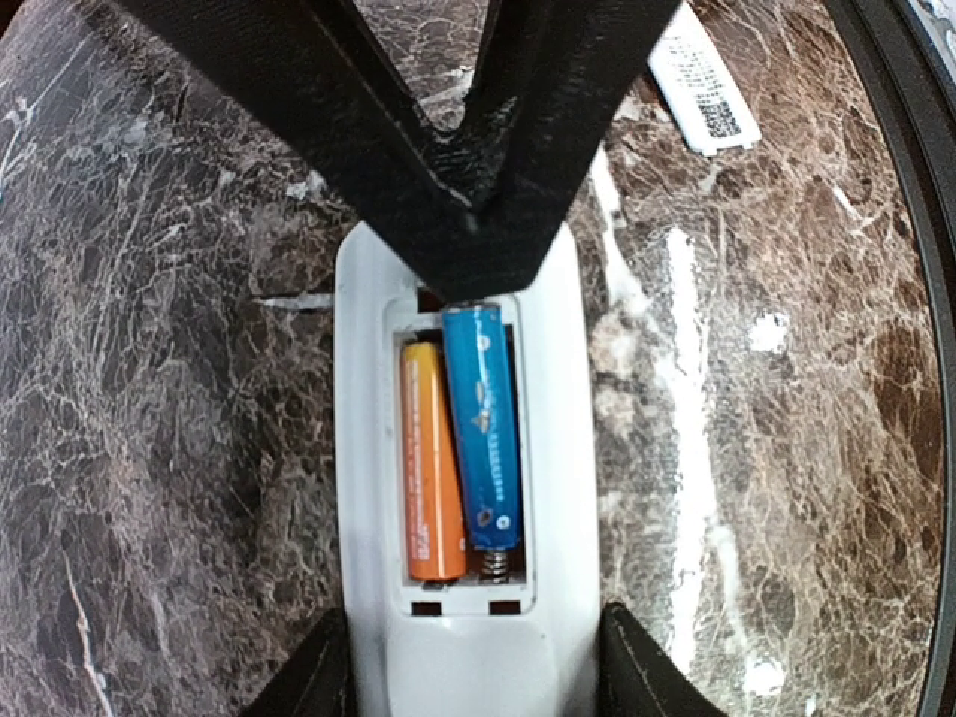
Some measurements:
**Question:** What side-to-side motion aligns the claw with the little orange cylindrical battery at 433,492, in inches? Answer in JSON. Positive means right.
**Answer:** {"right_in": -0.3}

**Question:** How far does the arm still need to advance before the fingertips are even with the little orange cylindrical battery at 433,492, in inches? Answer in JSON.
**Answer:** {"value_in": 0.3}

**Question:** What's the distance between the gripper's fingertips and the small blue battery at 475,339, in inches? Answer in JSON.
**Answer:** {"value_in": 2.3}

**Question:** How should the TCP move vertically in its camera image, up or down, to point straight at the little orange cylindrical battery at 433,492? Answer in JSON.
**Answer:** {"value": "up"}

